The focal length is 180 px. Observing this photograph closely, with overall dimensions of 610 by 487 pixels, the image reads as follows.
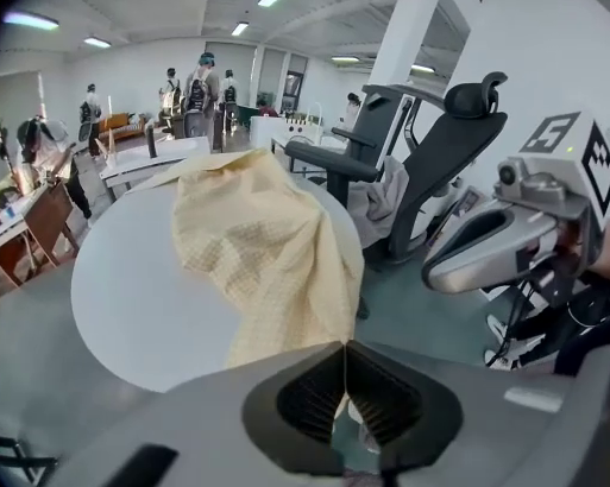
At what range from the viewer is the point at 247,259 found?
20.9cm

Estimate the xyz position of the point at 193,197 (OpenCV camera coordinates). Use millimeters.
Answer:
(-205, -83, 309)

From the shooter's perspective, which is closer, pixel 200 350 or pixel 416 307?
pixel 200 350

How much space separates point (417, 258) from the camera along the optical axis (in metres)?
1.34

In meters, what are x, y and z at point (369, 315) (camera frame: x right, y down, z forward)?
(0.355, 0.412, 0.926)

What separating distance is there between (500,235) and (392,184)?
0.63 m

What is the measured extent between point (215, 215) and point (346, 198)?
345mm

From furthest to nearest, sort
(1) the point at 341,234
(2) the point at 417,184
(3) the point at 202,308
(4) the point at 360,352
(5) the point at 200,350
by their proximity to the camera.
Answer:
1. (2) the point at 417,184
2. (1) the point at 341,234
3. (3) the point at 202,308
4. (5) the point at 200,350
5. (4) the point at 360,352

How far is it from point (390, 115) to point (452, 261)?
1.07 meters

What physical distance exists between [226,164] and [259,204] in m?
0.17

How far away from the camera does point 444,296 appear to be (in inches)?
42.14

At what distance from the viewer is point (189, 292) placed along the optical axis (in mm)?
191

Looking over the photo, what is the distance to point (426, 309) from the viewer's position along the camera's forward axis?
0.98 metres

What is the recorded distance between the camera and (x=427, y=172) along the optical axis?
501 millimetres

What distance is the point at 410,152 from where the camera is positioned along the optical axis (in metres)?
0.78

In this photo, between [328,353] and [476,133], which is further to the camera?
[476,133]

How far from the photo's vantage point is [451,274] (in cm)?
9.5

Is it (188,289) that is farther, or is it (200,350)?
(188,289)

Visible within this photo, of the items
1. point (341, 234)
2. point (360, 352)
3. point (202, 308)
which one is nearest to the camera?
point (360, 352)

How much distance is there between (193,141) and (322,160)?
1.32 metres

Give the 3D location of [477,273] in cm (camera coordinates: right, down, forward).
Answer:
(11.2, 1.9, 8.4)

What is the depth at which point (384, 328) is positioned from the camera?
2.864 ft

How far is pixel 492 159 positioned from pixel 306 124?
11.828 feet
